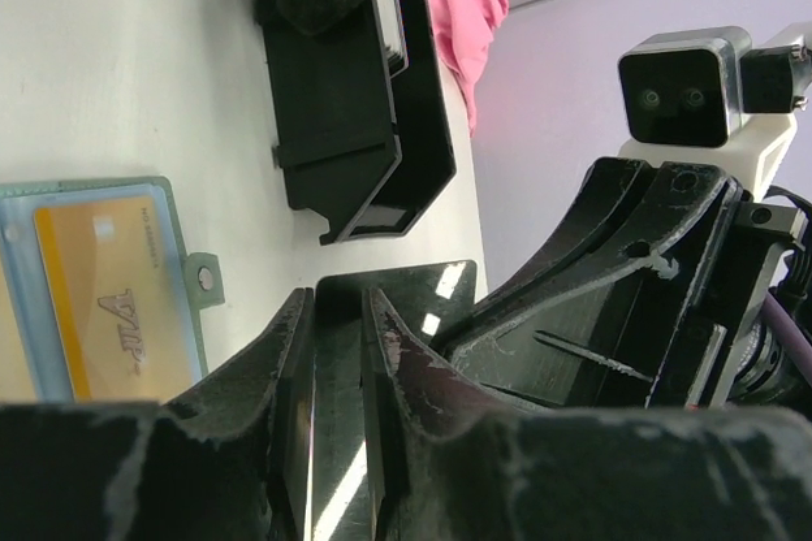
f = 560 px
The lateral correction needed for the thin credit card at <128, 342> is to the left.
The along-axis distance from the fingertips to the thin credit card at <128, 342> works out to 21 mm.
